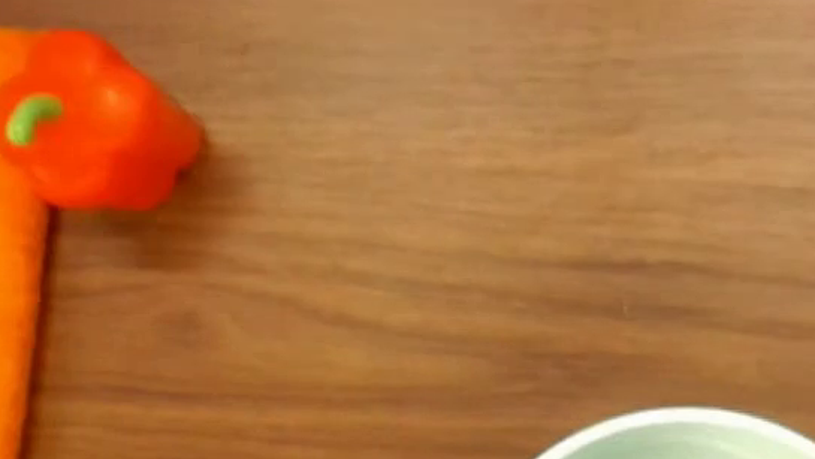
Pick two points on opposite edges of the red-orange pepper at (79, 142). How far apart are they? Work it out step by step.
Physical span ≈ 4.6 cm
Opposite edges: (35, 193), (141, 73)
Span in the image = √((141 - 35)² + (193 - 73)²) = 160 px
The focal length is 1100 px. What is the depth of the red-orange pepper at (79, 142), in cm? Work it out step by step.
Depth = focal length · physical span / span in the image = 1100 · 4.6 / 160 = 31.6 cm
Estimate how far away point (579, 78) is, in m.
0.356
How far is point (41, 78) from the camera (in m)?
0.314
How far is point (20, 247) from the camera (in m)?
0.359
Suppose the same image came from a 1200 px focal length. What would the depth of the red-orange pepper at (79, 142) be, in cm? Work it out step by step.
Depth = focal length · physical span / span in the image = 1200 · 4.6 / 160 = 34.5 cm
